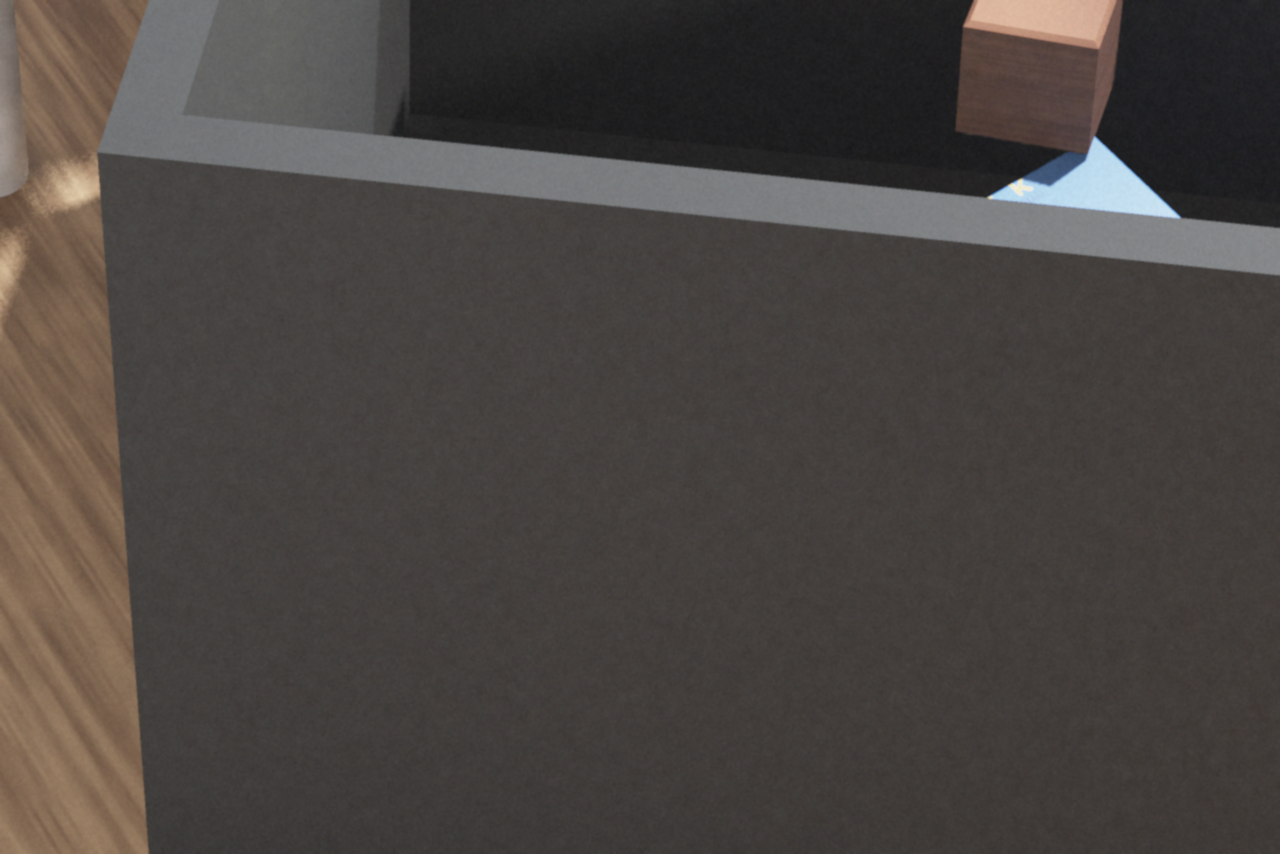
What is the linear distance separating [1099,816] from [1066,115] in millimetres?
212

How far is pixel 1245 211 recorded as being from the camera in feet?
3.60

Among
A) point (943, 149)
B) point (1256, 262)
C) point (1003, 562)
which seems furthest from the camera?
point (943, 149)

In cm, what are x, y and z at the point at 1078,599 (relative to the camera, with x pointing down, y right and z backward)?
(3.5, 8.9, -80.9)

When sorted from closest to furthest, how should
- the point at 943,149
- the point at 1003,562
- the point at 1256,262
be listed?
the point at 1256,262
the point at 1003,562
the point at 943,149

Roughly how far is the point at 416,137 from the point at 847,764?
0.32 metres

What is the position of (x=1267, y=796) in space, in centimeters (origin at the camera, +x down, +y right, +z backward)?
(7.8, 13.3, -84.2)

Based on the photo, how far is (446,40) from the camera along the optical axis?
109.4 centimetres

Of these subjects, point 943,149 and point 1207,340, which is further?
point 943,149

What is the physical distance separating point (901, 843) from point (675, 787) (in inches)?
2.01

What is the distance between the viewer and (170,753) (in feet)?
2.87

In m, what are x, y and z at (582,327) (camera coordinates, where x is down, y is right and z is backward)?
(-0.019, -0.011, -0.774)

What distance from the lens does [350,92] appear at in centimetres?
99.2

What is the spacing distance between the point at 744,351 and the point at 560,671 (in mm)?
102

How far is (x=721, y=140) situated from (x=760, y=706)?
300mm

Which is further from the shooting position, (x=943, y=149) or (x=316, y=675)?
(x=943, y=149)

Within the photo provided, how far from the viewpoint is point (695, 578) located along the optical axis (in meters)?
0.82

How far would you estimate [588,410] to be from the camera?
78.9 cm

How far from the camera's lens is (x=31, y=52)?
1.13 meters

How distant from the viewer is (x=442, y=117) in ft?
3.65

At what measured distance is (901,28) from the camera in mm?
1073

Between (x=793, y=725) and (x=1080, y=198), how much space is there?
7.99 inches
